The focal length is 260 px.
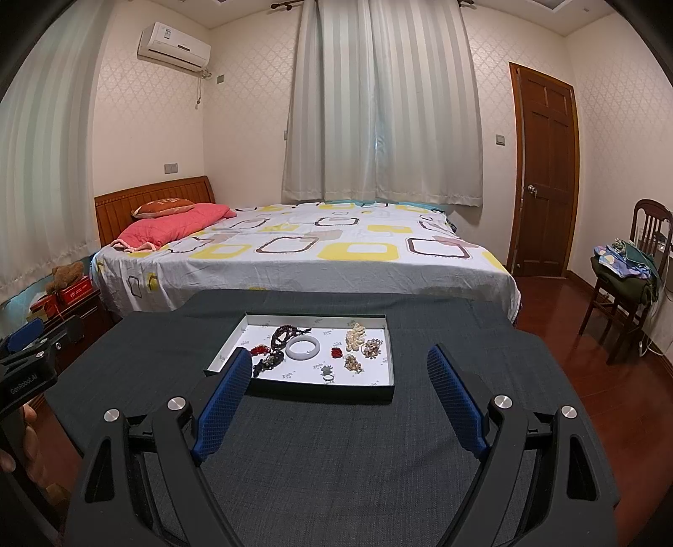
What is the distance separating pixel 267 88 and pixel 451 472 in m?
2.670

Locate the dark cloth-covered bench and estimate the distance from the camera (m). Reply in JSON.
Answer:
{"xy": [336, 463], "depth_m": 0.278}

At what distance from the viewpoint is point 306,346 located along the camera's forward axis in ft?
1.686

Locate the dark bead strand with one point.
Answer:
(282, 334)

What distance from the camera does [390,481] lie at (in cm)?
24.7

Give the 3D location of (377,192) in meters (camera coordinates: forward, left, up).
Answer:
(1.991, -0.300, 0.729)

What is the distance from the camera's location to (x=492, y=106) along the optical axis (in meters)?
1.524

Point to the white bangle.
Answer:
(302,348)

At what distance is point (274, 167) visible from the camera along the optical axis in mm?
2100

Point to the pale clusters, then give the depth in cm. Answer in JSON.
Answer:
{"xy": [356, 338], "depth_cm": 52.5}

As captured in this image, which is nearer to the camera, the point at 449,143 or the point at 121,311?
the point at 121,311

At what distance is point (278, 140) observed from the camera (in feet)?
6.552

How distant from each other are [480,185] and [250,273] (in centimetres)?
191.0

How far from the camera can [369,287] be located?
2.487 feet

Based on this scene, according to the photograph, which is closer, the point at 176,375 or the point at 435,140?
the point at 176,375

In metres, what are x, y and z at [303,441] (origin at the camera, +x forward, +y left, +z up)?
(0.311, 0.052, -0.224)

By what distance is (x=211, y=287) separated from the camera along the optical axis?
2.824 feet

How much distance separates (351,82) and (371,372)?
7.044ft

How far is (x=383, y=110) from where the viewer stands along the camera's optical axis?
1.683 m

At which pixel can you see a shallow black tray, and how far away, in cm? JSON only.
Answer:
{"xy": [380, 393], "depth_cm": 37.0}

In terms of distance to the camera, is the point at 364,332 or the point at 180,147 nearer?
the point at 364,332

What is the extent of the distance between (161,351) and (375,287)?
606 mm
